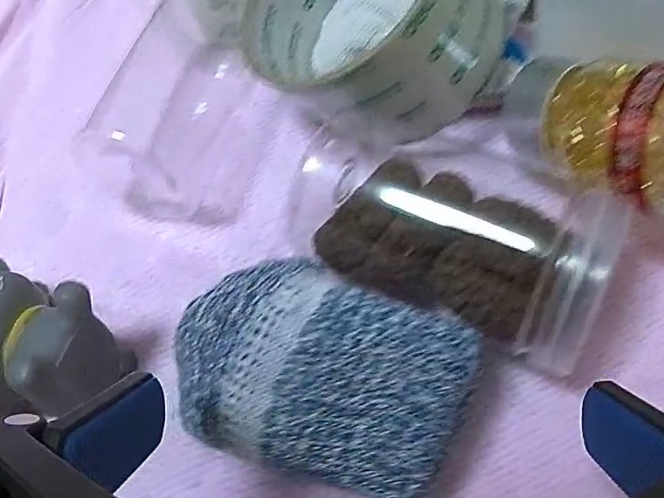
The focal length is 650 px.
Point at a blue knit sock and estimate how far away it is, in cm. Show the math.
Location: (302, 372)
Edges: (181, 320), (455, 431)
Size in the image = sqrt((455 - 181)**2 + (431 - 320)**2) = 296 px
True size ~ 7.7 cm
Depth = focal length * true size / size in the image = 650 * 7.7 / 296 = 16.9 cm
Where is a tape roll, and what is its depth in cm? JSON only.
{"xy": [414, 57], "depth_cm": 18.9}
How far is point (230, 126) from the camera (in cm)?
25.1
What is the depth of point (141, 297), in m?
0.218
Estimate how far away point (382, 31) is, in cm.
22.7
